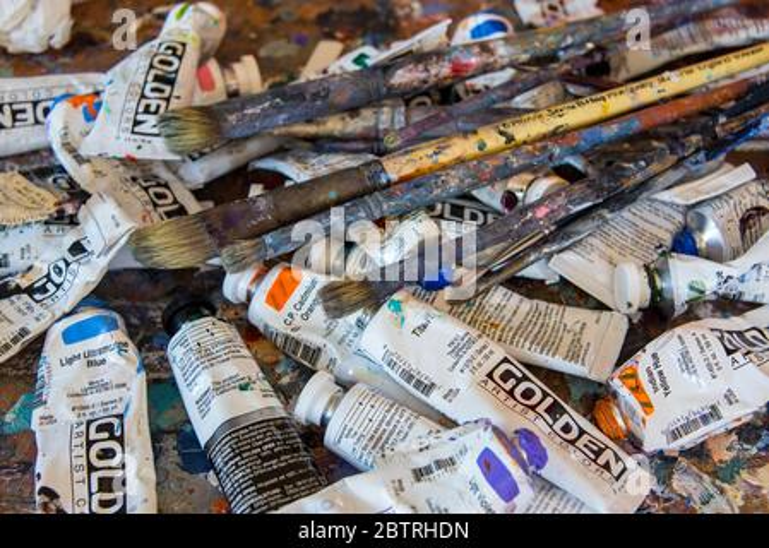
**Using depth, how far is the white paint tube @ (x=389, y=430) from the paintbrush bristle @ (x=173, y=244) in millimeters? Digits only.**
121

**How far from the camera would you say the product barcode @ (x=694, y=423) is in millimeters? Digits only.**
578

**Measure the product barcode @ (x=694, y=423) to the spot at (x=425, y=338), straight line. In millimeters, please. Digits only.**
110

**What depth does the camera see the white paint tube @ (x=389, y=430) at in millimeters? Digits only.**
572

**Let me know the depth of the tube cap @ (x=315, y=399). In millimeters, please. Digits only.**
584

